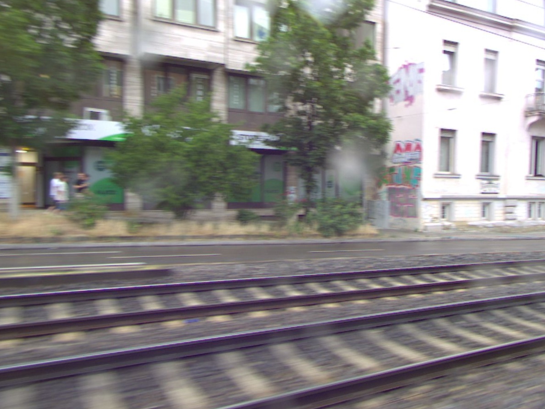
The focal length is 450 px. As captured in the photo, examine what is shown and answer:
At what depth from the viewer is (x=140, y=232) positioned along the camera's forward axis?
47.7 ft

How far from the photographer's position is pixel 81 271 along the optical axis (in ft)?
25.1

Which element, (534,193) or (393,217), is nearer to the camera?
(393,217)

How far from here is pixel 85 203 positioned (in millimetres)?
14873

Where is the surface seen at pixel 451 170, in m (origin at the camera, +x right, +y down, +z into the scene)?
(9.34, -1.71, 23.58)

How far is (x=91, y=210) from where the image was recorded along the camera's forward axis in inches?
585

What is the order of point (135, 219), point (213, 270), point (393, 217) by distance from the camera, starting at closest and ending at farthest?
point (213, 270) < point (135, 219) < point (393, 217)

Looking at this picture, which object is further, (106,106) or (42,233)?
(106,106)

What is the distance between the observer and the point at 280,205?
18.5 m

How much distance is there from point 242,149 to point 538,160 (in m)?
20.6

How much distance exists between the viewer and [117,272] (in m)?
7.28

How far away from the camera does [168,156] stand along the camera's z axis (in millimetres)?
14770

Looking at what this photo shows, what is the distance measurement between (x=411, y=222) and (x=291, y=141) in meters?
7.32

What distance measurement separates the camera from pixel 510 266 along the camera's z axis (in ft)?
33.0

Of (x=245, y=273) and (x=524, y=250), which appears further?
(x=524, y=250)

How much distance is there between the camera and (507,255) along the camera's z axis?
12.3 meters

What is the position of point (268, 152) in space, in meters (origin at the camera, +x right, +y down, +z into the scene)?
(-0.20, -2.57, 23.10)

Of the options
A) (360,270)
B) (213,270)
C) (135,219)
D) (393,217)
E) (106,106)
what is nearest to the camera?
(213,270)

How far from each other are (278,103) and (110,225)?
28.0 feet

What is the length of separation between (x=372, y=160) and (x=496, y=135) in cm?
692

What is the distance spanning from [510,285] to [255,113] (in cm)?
1682

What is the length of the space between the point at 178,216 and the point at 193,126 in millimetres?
3176

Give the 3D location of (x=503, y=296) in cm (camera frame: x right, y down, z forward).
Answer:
(376, 143, 733)
